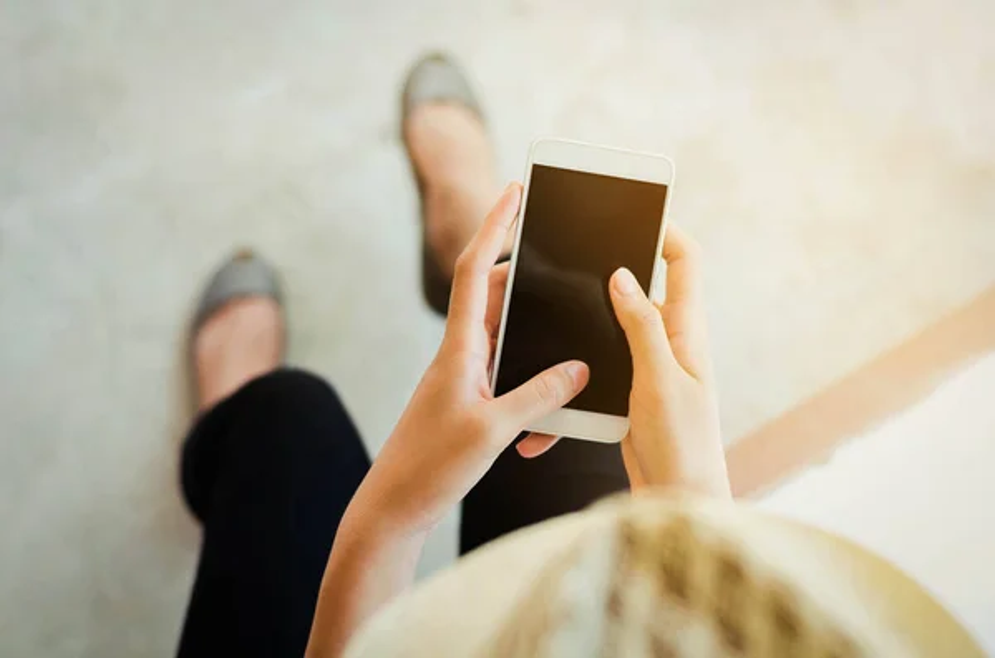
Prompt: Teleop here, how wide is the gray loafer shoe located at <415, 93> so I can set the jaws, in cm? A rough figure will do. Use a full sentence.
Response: The gray loafer shoe located at <415, 93> is roughly 8 centimetres across.

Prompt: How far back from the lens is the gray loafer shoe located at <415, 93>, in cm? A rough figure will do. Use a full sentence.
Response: The camera sees the gray loafer shoe located at <415, 93> at a depth of 106 centimetres.

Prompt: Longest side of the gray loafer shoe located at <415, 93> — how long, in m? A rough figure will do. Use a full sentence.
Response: The true length of the gray loafer shoe located at <415, 93>, not its pixel size, is 0.24 metres.

